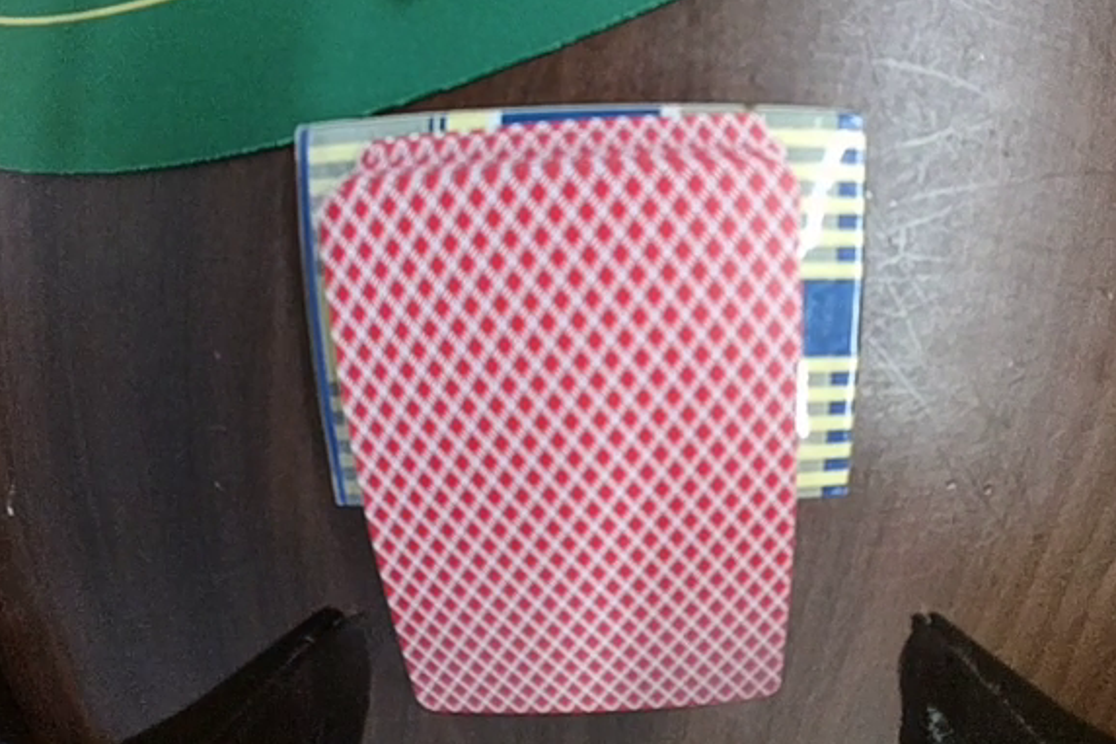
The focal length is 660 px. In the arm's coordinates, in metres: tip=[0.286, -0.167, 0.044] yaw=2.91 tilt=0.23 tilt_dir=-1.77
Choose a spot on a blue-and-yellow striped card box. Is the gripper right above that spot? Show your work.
Blue-and-yellow striped card box: at (824, 139)
Going straight down, the gripper lands at: (630, 648)
Error right in the picture: about 0.029 m
Error up in the picture: about 0.079 m
Picture right, in the arm's axes = (cos(yaw), sin(yaw)) = (cos(2.91), sin(2.91)) = (-0.973, 0.230)
Picture up, in the arm's axes = (-sin(yaw), cos(yaw)) = (-0.230, -0.973)
Move = error right * picture right + error up * picture up = 0.029 * (-0.973, 0.230) + 0.079 * (-0.230, -0.973) = (-0.046, -0.070) m
Goal = tip + move = (0.286, -0.167) + (-0.046, -0.070) = (0.240, -0.237) m
Length of the move = sqrt((-0.046)^2 + (-0.070)^2) = 0.084 m
Lined up (within 0.02 m)? 0.084 >= 0.02, so no
